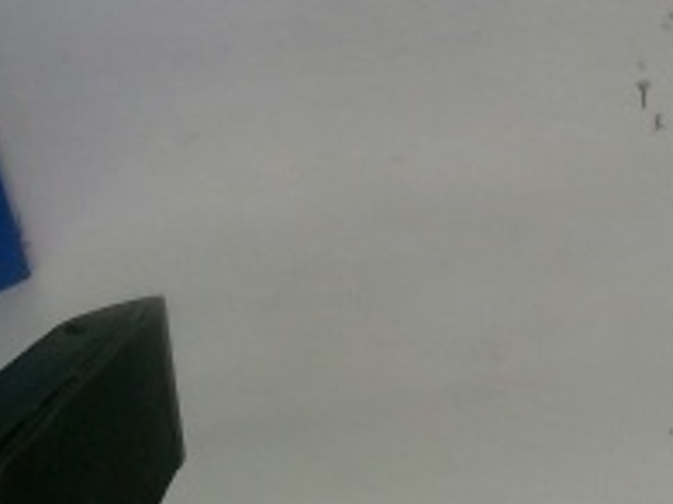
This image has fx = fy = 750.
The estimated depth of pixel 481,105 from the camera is 21.4 cm.
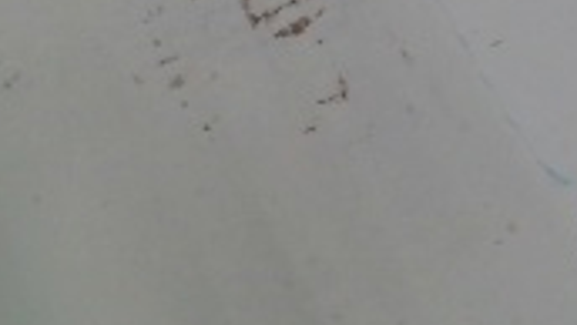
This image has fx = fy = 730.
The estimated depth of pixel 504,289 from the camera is 29.3 cm.
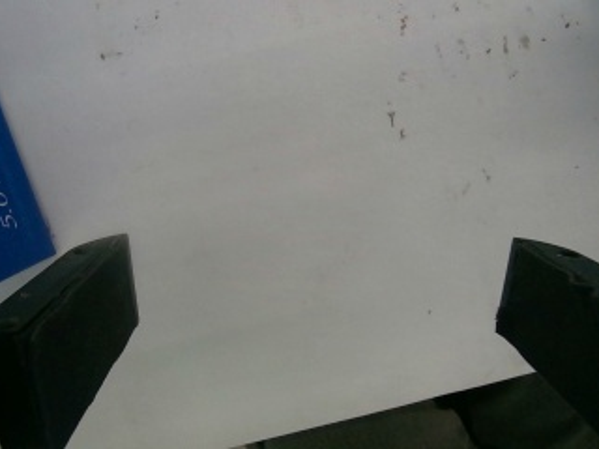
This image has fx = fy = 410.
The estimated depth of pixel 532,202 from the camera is 22.8 cm.
